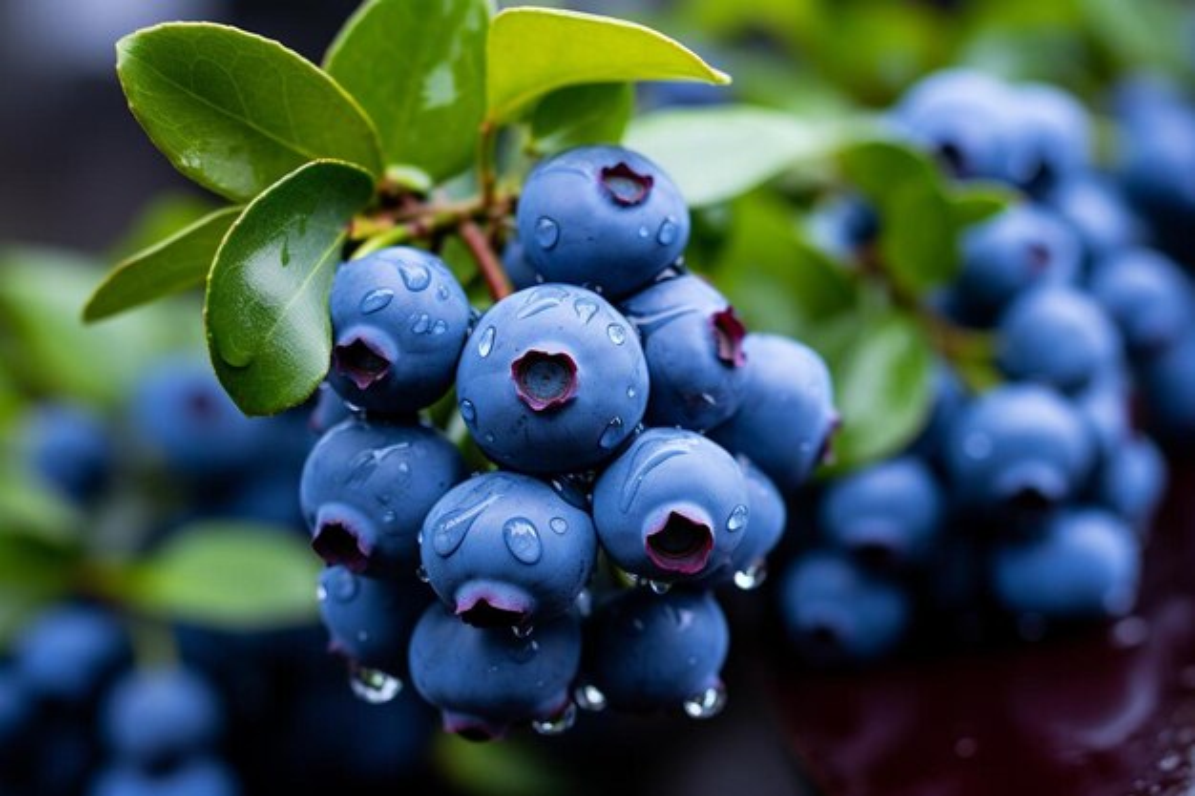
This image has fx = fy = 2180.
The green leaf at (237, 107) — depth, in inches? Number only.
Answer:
7.3
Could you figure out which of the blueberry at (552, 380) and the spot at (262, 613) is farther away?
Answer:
spot at (262, 613)
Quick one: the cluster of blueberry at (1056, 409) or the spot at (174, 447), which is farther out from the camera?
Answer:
spot at (174, 447)
